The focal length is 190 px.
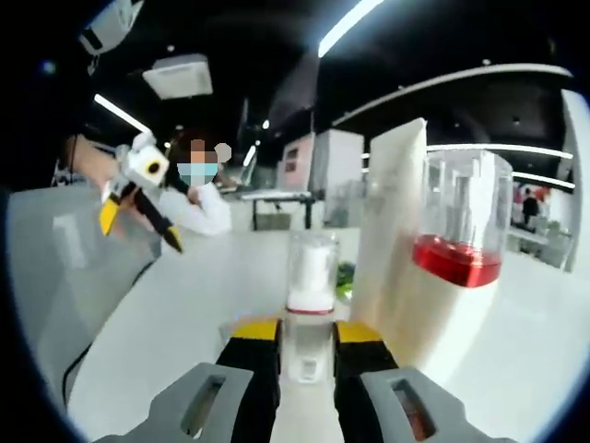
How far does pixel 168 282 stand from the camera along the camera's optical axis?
25.3 centimetres

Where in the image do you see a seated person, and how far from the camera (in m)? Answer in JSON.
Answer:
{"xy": [197, 208], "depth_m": 0.589}

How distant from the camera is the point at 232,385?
0.148 feet

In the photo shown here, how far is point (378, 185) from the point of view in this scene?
0.108 m

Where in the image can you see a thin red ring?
(311, 313)

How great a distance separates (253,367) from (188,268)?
332 mm

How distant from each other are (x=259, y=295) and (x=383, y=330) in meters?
0.203

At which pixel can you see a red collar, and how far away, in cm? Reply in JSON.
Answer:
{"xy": [459, 253], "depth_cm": 5.5}

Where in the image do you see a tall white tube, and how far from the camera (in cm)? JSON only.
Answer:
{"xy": [392, 231], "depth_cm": 9.3}

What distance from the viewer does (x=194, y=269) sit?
0.320 meters

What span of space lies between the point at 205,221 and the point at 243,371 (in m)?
0.602

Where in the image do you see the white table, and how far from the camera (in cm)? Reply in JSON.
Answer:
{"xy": [184, 315], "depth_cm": 18.7}

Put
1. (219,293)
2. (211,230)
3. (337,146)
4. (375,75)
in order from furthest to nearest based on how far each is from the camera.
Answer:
(337,146)
(375,75)
(211,230)
(219,293)

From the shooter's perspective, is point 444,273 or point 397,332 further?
point 397,332

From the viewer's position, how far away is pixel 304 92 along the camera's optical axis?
583 millimetres

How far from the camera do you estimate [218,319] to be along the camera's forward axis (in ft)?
0.631

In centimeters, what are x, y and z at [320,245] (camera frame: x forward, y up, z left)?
(9.8, -0.7, -0.7)

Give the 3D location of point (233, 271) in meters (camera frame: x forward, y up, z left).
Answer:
(0.328, -0.073, 0.131)

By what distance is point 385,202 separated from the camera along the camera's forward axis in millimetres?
99

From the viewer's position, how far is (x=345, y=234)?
683 millimetres

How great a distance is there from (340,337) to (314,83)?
70.6cm

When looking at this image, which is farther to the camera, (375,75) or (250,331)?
(375,75)
